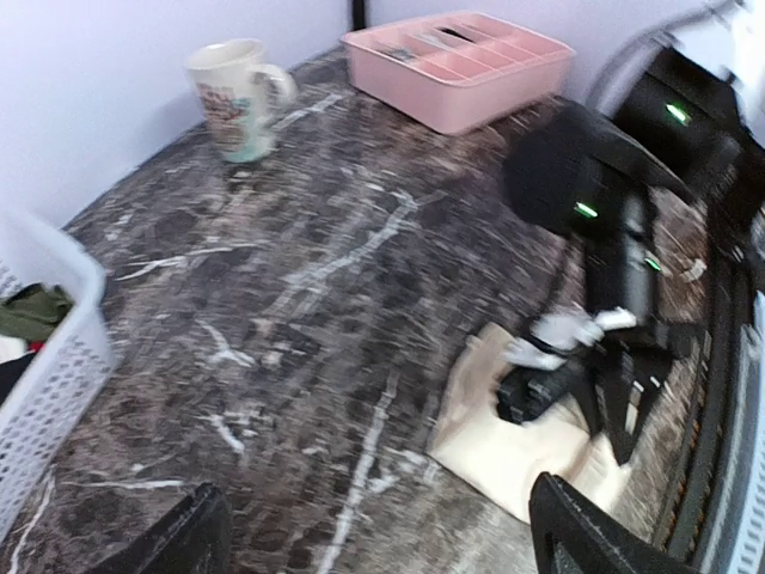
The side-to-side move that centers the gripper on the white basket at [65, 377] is 0.224m left.
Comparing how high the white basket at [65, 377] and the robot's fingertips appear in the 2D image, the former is higher.
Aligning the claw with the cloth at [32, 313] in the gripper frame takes 0.322m left and 0.053m down.
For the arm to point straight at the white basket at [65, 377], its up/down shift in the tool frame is 0.065m down.
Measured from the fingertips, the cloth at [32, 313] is 0.380m away.
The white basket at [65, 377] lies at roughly 0.233m from the camera.
